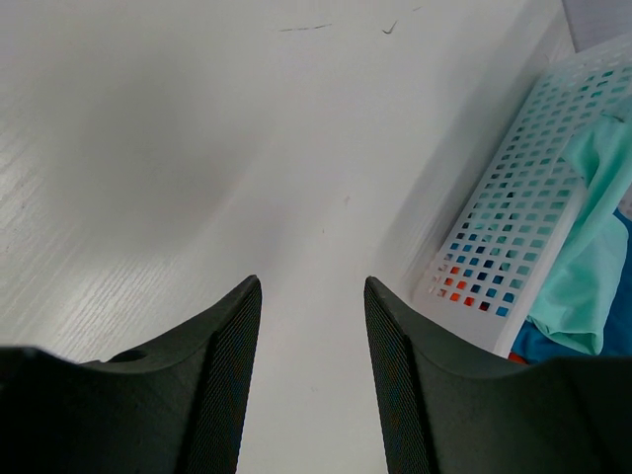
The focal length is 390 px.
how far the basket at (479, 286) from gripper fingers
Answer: Approximately 0.179 m
